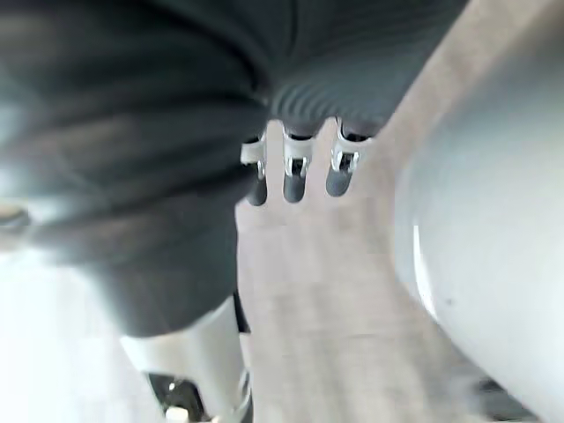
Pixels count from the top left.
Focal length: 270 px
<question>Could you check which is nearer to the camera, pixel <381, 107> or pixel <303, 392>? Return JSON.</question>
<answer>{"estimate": "pixel <381, 107>"}</answer>
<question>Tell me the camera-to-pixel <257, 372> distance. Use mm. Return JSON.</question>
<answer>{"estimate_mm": 685}</answer>
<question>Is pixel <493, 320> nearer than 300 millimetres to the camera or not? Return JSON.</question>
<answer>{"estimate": true}</answer>
